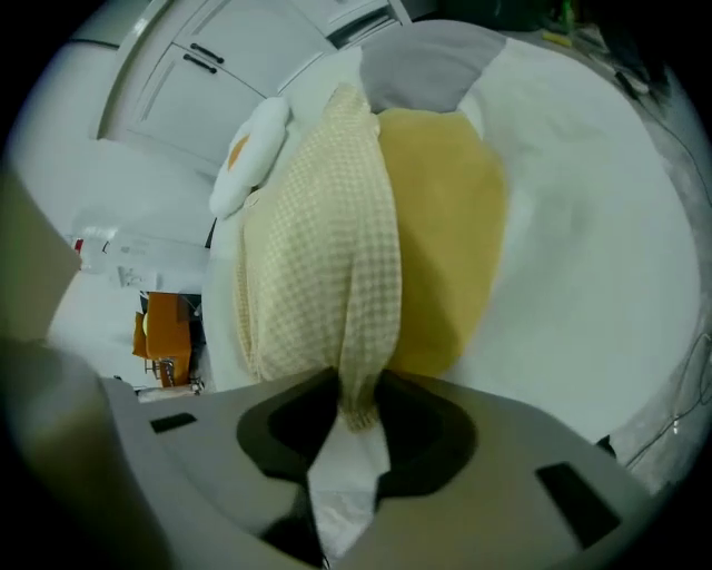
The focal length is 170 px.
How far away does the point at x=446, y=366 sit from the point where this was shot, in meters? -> Roughly 0.10 m from the viewpoint.
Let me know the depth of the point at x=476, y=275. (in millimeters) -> Approximately 94 mm.
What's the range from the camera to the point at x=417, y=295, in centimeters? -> 11 cm from the camera.
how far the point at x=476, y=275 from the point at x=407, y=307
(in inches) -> They're about 2 in apart.
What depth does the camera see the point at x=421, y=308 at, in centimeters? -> Around 11 cm.
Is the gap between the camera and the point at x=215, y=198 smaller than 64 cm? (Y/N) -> Y
